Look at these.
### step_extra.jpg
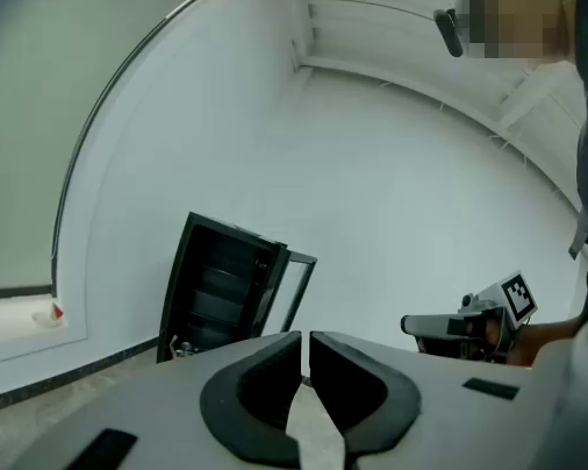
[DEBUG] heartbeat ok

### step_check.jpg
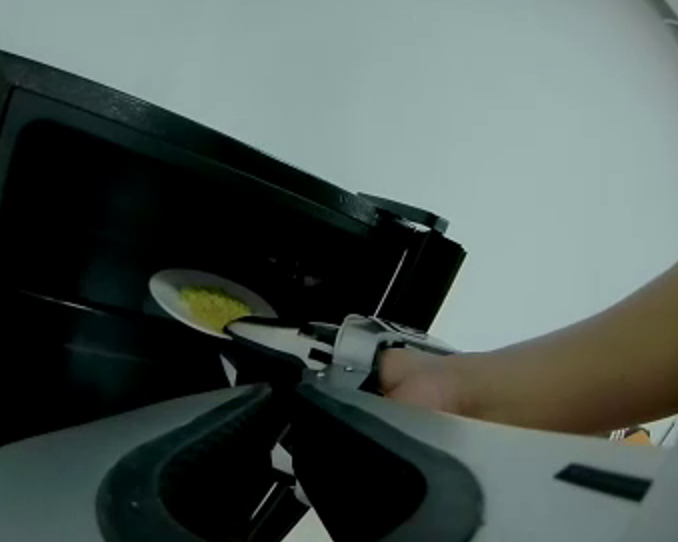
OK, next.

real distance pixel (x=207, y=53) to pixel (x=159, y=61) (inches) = 5.9
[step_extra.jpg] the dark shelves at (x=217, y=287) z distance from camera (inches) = 32.2
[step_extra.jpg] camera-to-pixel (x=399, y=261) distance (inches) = 43.7
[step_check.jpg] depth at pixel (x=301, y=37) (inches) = 29.2
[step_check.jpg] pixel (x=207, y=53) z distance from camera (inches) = 28.0
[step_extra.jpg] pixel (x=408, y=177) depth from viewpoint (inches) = 45.4
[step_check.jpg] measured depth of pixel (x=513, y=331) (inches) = 44.6
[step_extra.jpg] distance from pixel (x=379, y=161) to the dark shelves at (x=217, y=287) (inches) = 54.6
